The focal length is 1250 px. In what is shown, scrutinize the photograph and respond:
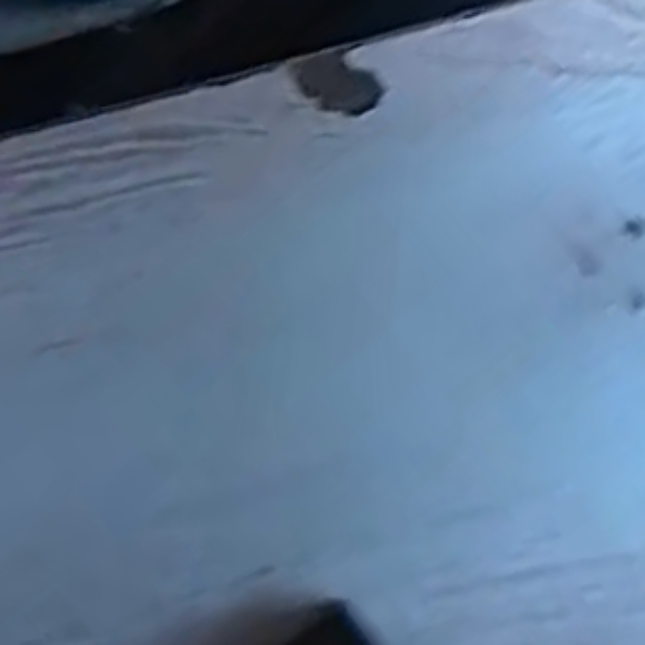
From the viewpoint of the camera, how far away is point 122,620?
1.163 ft

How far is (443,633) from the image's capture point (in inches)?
13.61

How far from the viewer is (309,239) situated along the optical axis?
1.205ft

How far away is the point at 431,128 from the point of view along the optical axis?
0.367 meters

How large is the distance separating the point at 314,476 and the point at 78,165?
11.5cm

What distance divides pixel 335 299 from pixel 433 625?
95 mm

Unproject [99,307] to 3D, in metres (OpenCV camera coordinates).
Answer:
(-0.064, -0.005, 0.369)

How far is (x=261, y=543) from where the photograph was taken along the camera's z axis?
1.161 ft

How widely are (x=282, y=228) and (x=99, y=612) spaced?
0.388 feet

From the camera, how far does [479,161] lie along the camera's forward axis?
365 mm

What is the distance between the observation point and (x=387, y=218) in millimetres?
365

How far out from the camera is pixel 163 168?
0.371m

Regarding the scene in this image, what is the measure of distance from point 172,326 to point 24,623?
0.089 metres

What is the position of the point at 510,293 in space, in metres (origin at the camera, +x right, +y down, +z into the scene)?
(0.055, -0.008, 0.361)

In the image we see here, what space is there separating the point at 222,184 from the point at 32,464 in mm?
96

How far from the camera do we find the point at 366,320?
362 mm

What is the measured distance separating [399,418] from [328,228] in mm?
59

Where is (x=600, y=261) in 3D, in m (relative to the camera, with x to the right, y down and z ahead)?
(0.081, -0.018, 0.360)
